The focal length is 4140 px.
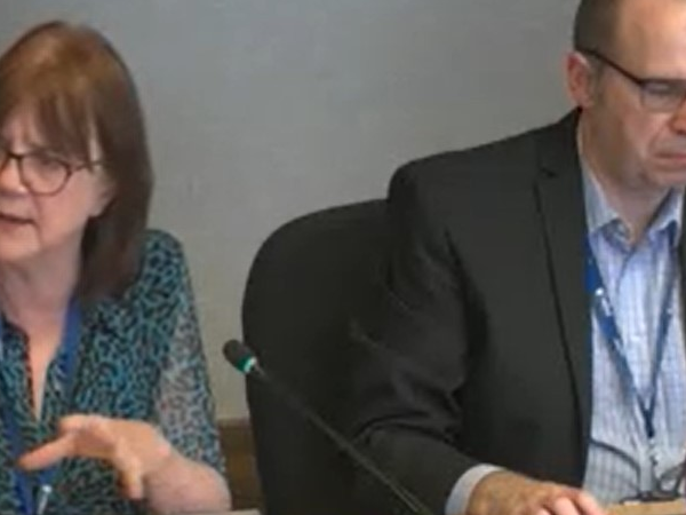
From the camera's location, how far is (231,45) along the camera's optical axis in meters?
6.92

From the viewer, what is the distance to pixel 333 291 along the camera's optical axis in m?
5.19

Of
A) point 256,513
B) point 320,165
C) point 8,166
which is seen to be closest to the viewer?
point 256,513

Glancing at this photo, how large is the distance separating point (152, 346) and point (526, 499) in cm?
69

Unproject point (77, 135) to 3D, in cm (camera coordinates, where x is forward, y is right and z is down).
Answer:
(468, -30, -14)

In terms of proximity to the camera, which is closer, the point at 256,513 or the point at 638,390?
the point at 256,513

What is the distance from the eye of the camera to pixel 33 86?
4.66 meters

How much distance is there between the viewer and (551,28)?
7140 millimetres

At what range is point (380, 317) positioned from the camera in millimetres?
5192

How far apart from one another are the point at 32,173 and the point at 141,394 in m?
0.37

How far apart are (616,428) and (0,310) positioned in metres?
0.87

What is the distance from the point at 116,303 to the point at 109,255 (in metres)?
0.06

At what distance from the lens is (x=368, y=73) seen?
7.06 metres

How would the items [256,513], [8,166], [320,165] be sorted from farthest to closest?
1. [320,165]
2. [8,166]
3. [256,513]

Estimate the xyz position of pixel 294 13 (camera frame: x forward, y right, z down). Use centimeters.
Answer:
(695, -8, -41)

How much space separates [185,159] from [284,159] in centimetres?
19

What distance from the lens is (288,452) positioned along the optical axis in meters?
5.07

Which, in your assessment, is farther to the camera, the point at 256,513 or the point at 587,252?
the point at 587,252

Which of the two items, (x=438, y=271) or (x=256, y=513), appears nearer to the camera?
(x=256, y=513)

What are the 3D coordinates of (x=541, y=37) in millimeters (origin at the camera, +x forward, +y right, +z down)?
(7147, 342, -379)

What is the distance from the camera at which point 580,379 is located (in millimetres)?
5127

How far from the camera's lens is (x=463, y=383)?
17.1 feet

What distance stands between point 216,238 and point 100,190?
7.44ft
